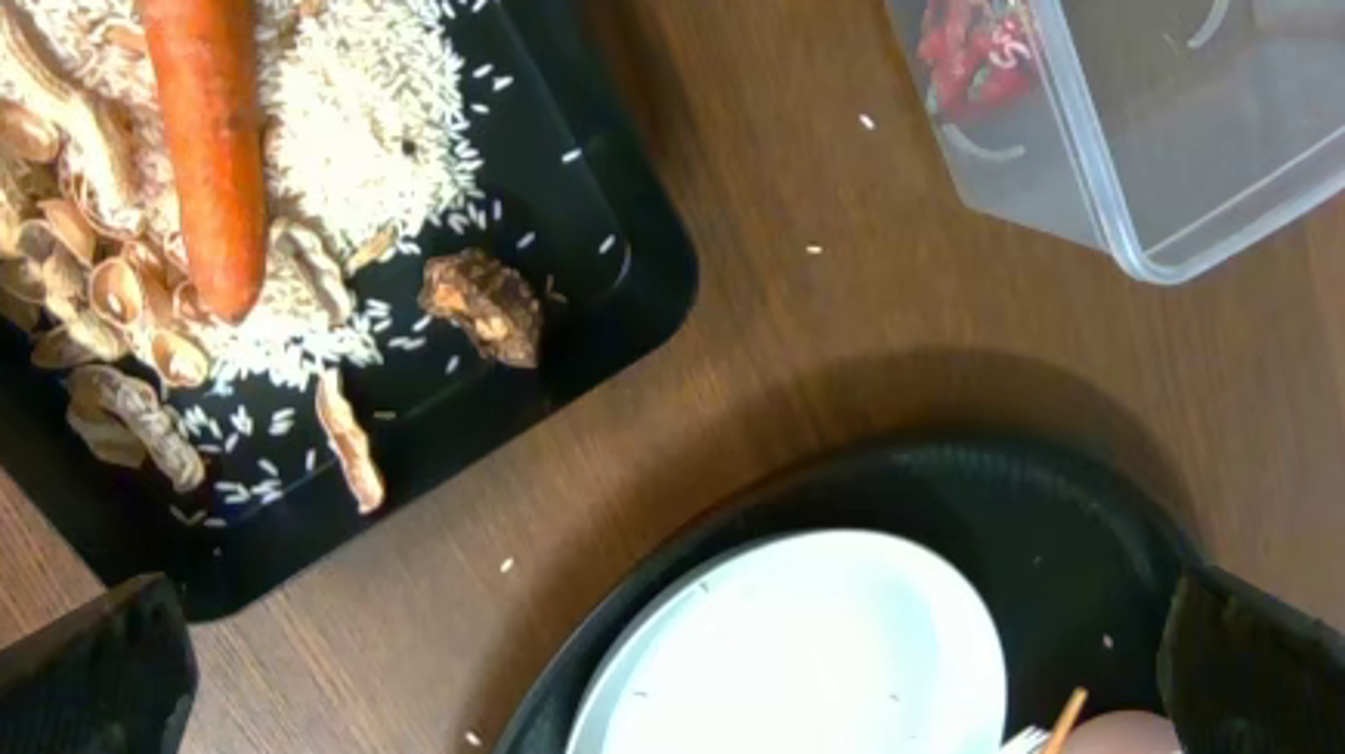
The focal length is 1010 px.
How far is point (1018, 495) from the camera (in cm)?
41.0
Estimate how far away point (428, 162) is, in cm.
30.7
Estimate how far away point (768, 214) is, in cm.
35.6
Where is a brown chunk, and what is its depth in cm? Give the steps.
Pixel: (480, 298)
Opposite edges: (430, 260), (538, 343)
Span in the image = √((538 - 430)² + (343 - 260)²) = 136 px
True span ≈ 4.2 cm
Depth = focal length · true span / span in the image = 1010 · 4.2 / 136 = 31.2 cm
